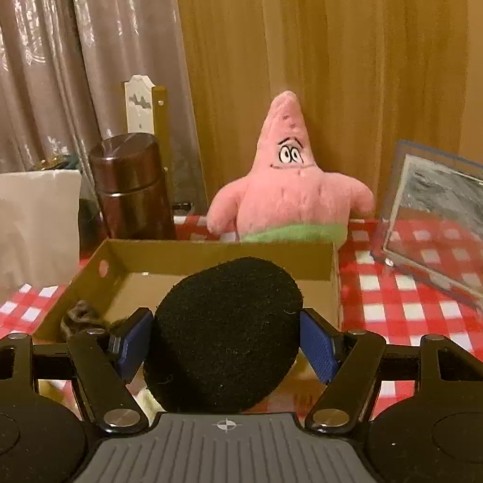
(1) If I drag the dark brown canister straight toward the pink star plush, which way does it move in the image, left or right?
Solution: Right.
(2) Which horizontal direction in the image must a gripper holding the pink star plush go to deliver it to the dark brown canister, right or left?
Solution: Left.
